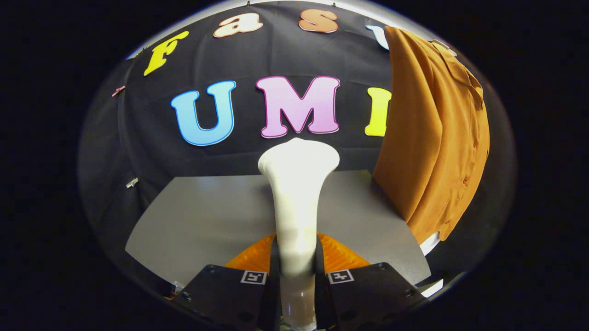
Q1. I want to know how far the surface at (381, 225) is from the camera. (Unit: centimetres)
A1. 20.1

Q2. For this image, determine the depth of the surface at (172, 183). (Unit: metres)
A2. 0.310

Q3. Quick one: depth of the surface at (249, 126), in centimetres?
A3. 63.3

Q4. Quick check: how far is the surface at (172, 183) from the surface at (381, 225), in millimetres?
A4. 497

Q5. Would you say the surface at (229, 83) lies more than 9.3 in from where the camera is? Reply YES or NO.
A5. YES.

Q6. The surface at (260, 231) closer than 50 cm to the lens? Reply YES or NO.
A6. YES.

